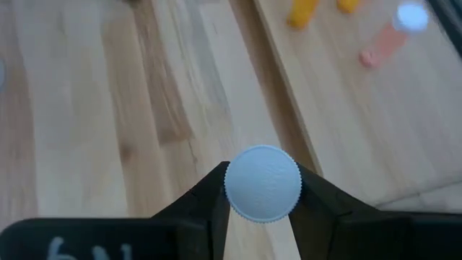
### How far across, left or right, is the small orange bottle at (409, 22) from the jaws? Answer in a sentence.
Seen from the wrist camera, the small orange bottle at (409, 22) is offset from the fingertips by 138 millimetres right.

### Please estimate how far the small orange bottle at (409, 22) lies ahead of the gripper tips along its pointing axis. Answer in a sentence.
The approach depth from the fingertips to the small orange bottle at (409, 22) is about 119 millimetres.

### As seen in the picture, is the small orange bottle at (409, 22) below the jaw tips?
No.

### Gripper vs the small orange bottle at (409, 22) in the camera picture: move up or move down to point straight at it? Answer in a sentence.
To point straight at the small orange bottle at (409, 22), the robot's hand shifts in its camera picture up.

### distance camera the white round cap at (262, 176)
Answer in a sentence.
Relative to the camera, the white round cap at (262, 176) sits at a depth of 80 millimetres.

